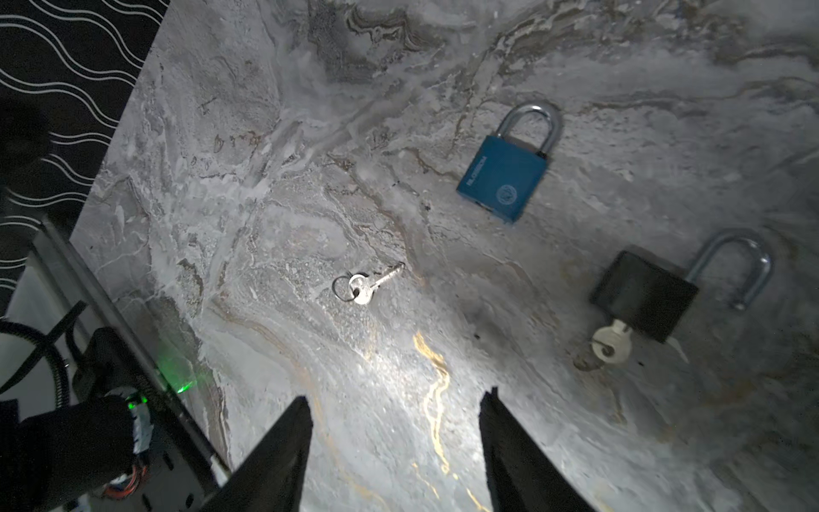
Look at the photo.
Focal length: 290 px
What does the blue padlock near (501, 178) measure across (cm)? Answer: 3.7 cm
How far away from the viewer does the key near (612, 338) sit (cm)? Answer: 14.3 cm
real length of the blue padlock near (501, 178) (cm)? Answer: 6.6 cm
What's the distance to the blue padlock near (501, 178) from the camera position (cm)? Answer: 15.6 cm
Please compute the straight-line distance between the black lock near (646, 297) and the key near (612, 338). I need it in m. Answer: 0.025 m
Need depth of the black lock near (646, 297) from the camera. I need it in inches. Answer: 5.2 in
